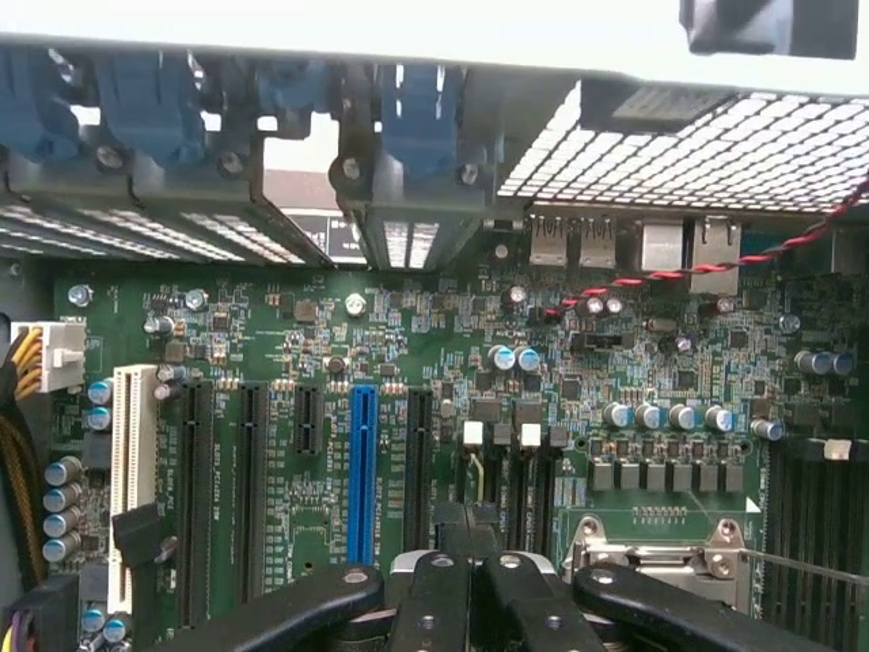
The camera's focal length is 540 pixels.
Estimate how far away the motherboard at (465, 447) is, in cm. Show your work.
Real size ≈ 27.9 cm
Opposite edges: (52, 450), (780, 445)
Size in pixels = √((780 − 52)² + (450 − 445)²) = 728 px
Distance from the camera = focal length × real size ÷ size in pixels = 540 × 27.9 ÷ 728 = 20.7 cm
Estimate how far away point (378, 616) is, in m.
0.09
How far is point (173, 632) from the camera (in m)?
0.20
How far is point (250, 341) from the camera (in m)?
0.20
